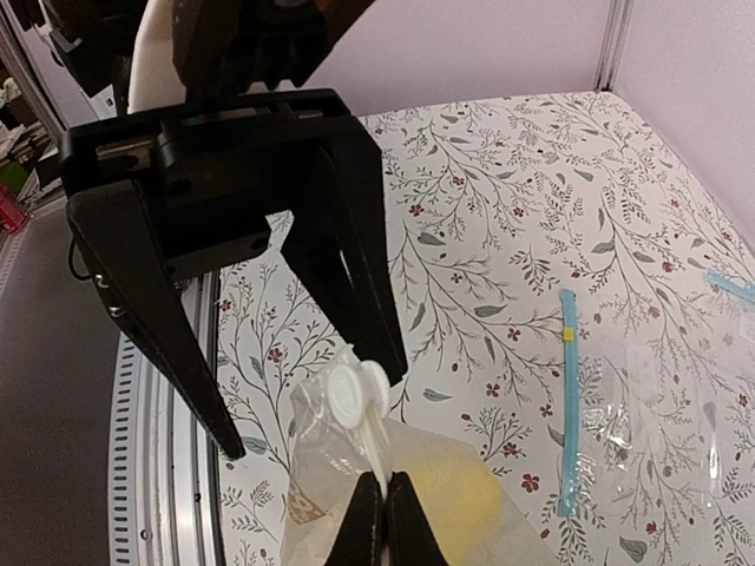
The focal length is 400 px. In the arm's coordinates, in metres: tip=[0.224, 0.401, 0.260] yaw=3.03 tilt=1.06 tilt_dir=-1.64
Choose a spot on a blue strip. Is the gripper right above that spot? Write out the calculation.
Blue strip: pixel (570, 474)
Where the gripper would land: (412, 516)
Gap right in the picture ≈ 0.141 m
Gap up in the picture ≈ 0.020 m
Picture right, in the arm's axes = (cos(yaw), sin(yaw)) = (cos(3.03), sin(3.03)) = (-0.994, 0.111)
Picture up, in the arm's axes = (-sin(yaw), cos(yaw)) = (-0.111, -0.994)
Move = gap right · picture right + gap up · picture up = 0.141 · (-0.994, 0.111) + 0.020 · (-0.111, -0.994) = (-0.142, -0.004) m
Target = tip + move = (0.224, 0.401) + (-0.142, -0.004) = (0.082, 0.397) m
Length of the move = √((-0.142)² + (-0.004)²) = 0.142 m
Lined up (within 0.02 m)? 0.142 ≥ 0.02, so no
